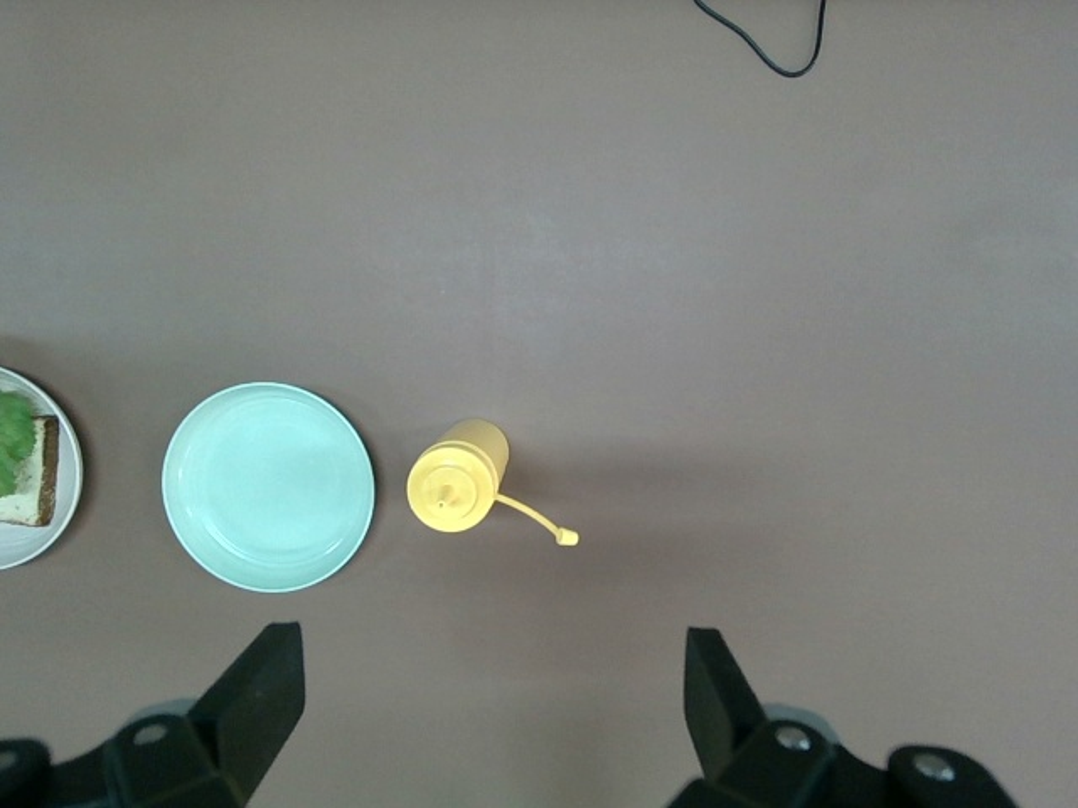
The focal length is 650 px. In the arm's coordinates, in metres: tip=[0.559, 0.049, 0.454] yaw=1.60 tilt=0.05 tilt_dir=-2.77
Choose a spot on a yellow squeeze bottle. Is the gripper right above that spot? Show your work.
Yellow squeeze bottle: at (455, 478)
Spot straight below the gripper: (535, 438)
Error right in the image: about -0.052 m
Error up in the image: about -0.008 m
Image right, in the arm's axes = (cos(yaw), sin(yaw)) = (cos(1.60), sin(1.60)) = (-0.029, 1.000)
Image up, in the arm's axes = (-sin(yaw), cos(yaw)) = (-1.000, -0.029)
Move = error right * image right + error up * image up = -0.052 * (-0.029, 1.000) + (-0.008) * (-1.000, -0.029) = (0.010, -0.052) m
Goal = tip + move = (0.559, 0.049) + (0.010, -0.052) = (0.569, -0.003) m
Distance to move = sqrt(0.010^2 + (-0.052)^2) = 0.053 m
Lined up (within 0.02 m)? 0.053 >= 0.02, so no
